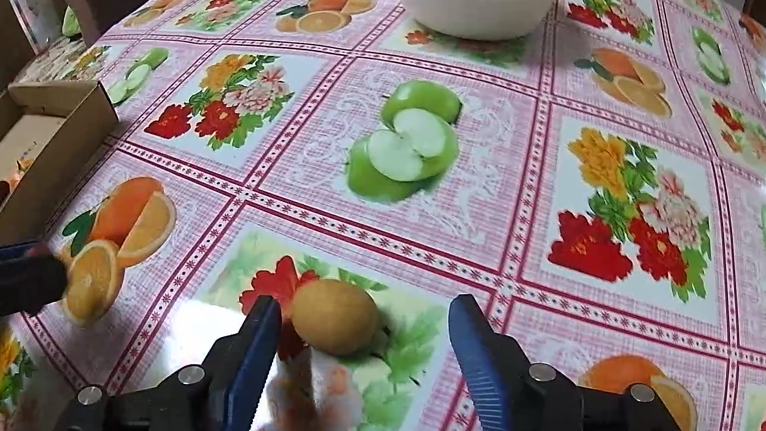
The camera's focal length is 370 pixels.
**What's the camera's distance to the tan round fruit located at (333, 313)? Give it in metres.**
0.112 m

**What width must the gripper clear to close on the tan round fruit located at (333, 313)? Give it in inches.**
1.1 in

